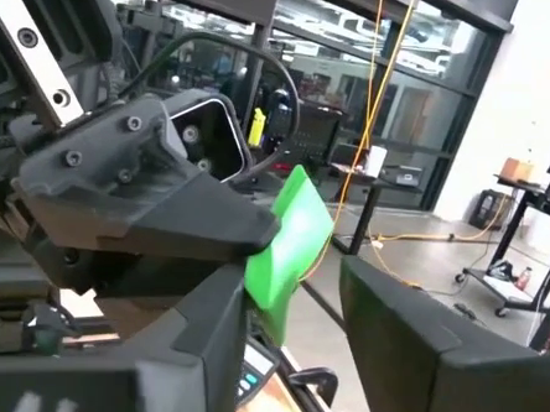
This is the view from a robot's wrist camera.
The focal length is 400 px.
depth from camera for the spot at pixel (245,118)
A. 3.16 metres
B. 14.25 metres
C. 6.71 metres
A. 3.16 metres

Distance of the spot at pixel (481,171) from the lens?
A. 2.82 metres
B. 4.91 metres
B. 4.91 metres

Is the spot at pixel (535,257) nearer to the camera than the spot at pixel (165,291), or the other way round?
A. the spot at pixel (165,291)
B. the spot at pixel (535,257)
A. the spot at pixel (165,291)

What distance is the spot at pixel (499,276) from the camera at?
A. 3.47 metres
B. 6.46 metres
A. 3.47 metres

Is the spot at pixel (388,46) less than 7 metres from the camera?
A. No
B. Yes
B. Yes

